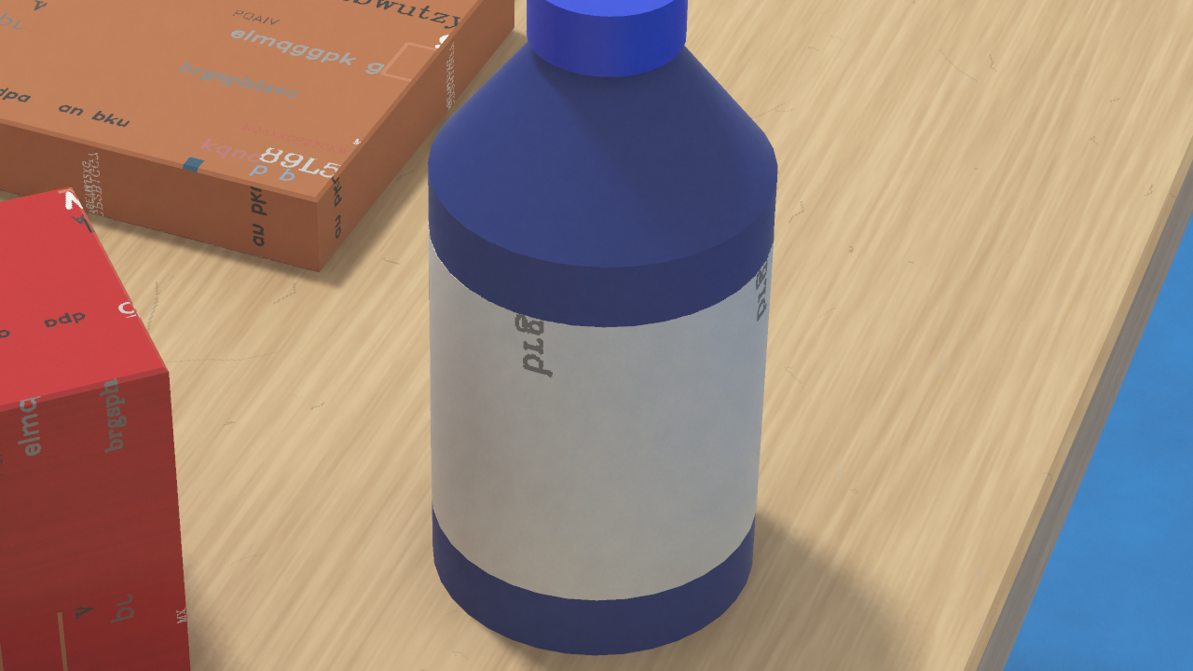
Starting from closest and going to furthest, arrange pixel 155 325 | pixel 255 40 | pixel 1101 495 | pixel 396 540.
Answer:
1. pixel 396 540
2. pixel 155 325
3. pixel 255 40
4. pixel 1101 495

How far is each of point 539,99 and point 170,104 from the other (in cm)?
19.6

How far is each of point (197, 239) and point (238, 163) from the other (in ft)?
0.074

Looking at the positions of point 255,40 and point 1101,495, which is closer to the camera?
point 255,40

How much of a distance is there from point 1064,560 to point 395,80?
90.6cm

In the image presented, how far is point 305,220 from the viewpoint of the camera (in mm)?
766

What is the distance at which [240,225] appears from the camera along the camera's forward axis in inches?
30.49

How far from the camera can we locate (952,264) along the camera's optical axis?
78.2 centimetres

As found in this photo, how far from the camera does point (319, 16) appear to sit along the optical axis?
0.824 meters

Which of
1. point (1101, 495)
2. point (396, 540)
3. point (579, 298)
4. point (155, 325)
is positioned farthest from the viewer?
point (1101, 495)

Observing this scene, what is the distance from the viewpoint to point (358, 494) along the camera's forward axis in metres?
0.711

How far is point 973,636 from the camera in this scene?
67.9cm

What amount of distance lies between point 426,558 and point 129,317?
9.7cm

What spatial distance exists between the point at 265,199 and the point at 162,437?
0.149 metres

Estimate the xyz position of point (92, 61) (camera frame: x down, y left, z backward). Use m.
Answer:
(-0.066, 0.122, -0.805)

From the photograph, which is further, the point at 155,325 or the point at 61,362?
the point at 155,325

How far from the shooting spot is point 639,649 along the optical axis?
67.3cm

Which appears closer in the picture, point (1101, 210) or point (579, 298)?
point (579, 298)

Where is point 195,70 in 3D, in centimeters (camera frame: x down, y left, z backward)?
(-6.4, 9.7, -80.3)

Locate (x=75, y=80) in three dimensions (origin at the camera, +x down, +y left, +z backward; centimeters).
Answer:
(-6.1, 12.5, -79.9)

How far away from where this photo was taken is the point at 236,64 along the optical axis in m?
0.806

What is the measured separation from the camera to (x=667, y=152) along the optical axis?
24.26 inches

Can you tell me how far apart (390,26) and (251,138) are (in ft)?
0.193
